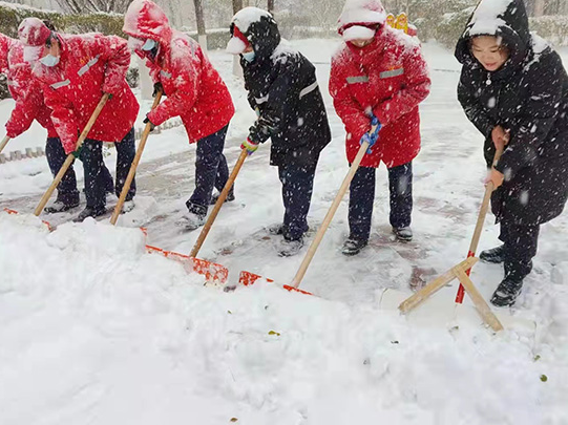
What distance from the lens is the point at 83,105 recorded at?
362 cm

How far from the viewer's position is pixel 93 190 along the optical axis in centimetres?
392

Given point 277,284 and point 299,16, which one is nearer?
point 277,284

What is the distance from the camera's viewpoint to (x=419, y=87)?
2704mm

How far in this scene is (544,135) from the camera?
215 cm

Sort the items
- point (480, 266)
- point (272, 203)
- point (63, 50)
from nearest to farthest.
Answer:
point (480, 266) → point (63, 50) → point (272, 203)

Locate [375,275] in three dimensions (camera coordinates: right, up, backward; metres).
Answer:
(0.58, -0.40, -2.90)

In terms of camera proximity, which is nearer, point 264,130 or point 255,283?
point 255,283

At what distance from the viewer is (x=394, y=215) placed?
333 cm

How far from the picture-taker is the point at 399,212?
10.8ft

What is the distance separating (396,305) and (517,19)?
56.6 inches

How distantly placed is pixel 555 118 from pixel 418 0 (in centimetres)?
2229

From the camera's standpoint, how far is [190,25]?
43870 mm

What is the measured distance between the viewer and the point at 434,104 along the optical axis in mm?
9323

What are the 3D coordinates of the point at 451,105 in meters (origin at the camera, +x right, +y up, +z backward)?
(3.39, 2.16, -9.11)

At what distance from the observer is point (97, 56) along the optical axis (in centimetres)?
363

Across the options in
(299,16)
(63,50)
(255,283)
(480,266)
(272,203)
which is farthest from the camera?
(299,16)

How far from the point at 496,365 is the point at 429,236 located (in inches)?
63.6

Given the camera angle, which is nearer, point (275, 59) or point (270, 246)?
point (275, 59)

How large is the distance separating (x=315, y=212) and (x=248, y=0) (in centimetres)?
1938

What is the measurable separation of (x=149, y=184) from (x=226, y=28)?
80.4ft

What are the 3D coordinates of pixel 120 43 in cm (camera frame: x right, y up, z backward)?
(-135, 140, -375)

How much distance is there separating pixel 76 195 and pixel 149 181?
857 millimetres
